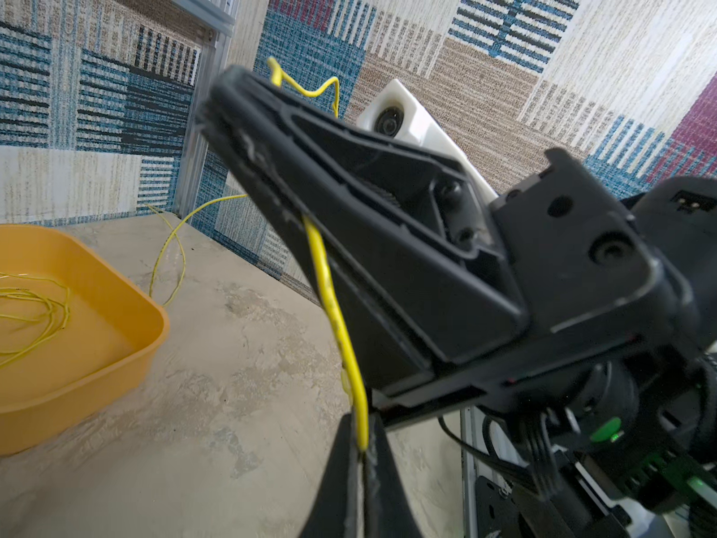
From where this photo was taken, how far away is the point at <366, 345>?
About 8.0cm.
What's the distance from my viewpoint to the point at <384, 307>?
About 7.4cm.
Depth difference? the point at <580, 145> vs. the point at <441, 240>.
About 38.9cm.
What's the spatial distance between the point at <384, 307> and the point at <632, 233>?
About 5.5cm.
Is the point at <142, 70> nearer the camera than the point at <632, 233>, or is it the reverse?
The point at <632, 233>.
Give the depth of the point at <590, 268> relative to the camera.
About 6.4cm.
